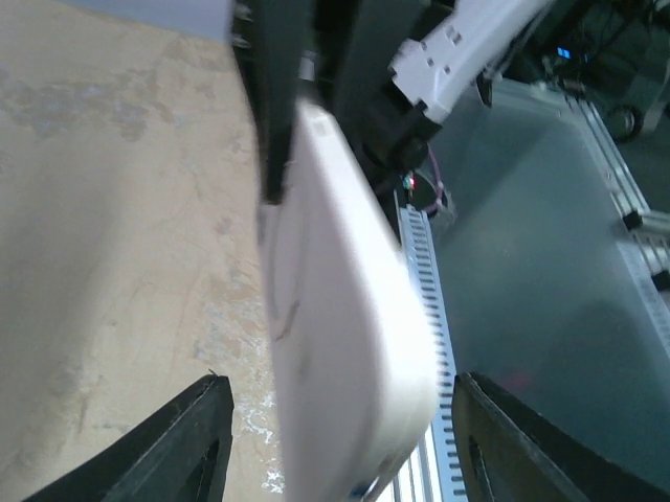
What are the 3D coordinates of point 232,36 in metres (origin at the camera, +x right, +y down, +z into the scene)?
(-0.041, -0.086, 0.161)

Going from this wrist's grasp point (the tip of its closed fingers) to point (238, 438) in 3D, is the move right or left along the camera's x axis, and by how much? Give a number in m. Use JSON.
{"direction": "left", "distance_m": 0.084}

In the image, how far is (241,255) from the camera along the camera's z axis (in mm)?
432

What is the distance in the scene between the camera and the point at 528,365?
473 millimetres

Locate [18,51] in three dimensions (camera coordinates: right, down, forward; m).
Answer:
(-0.375, -0.237, 0.478)

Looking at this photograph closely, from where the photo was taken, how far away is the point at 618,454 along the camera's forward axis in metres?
0.449

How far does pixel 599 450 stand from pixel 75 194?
0.619 meters

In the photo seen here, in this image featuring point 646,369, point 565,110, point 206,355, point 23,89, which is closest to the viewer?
point 206,355

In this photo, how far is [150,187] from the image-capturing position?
440 mm

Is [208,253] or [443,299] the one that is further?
[443,299]

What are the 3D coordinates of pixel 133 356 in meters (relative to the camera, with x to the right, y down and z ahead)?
(-0.175, 0.090, 0.350)

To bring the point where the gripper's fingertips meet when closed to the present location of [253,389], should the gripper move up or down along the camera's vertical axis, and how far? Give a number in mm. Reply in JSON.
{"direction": "down", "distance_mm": 90}

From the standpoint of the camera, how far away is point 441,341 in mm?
452

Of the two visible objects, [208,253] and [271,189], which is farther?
[208,253]

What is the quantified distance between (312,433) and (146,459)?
0.041m

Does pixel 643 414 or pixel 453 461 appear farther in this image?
pixel 643 414

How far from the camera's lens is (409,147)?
422mm

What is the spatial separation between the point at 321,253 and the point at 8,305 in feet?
1.219

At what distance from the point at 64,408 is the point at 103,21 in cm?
50.3

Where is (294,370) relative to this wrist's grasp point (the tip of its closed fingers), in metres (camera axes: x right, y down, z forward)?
(-0.013, -0.002, 0.015)

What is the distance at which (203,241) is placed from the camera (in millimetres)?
427

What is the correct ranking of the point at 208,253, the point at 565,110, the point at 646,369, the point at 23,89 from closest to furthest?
the point at 208,253 → the point at 23,89 → the point at 646,369 → the point at 565,110

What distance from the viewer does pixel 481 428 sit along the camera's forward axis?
0.083 m

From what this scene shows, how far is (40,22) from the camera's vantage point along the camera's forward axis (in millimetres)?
512

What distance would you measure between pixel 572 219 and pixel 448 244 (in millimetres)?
256

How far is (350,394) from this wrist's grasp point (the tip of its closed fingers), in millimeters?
25

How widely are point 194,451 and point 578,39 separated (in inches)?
107.12
